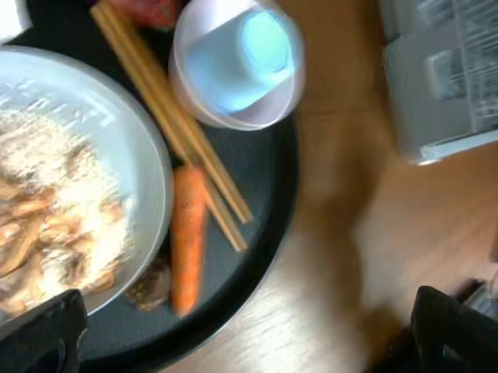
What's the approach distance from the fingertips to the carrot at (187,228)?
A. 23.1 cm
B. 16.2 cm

B. 16.2 cm

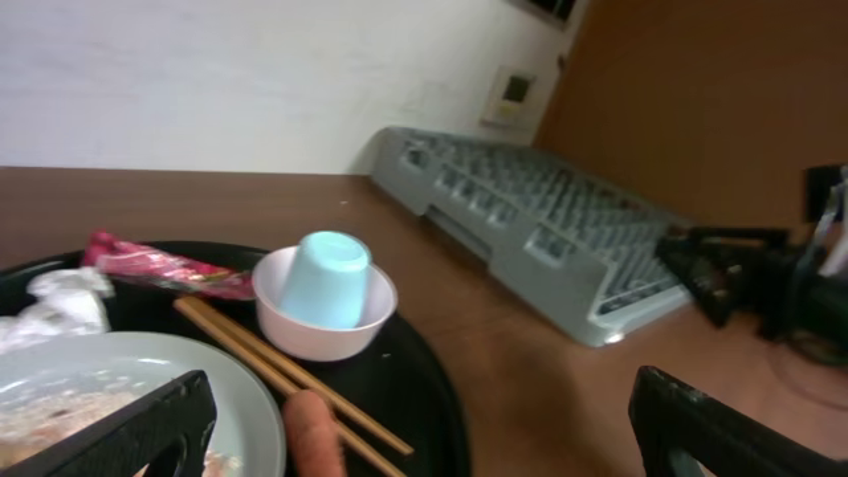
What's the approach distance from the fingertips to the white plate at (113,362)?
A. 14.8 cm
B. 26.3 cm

A. 14.8 cm

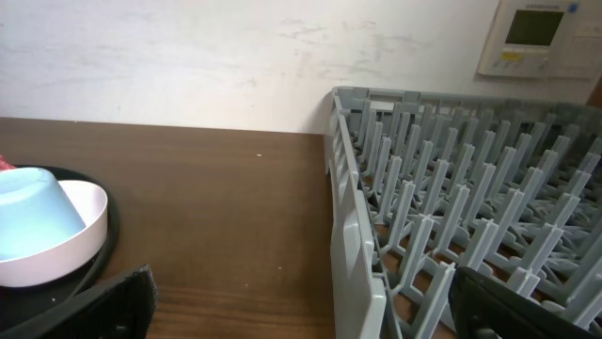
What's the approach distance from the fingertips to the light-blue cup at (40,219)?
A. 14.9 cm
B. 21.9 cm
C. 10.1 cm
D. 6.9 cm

A. 14.9 cm

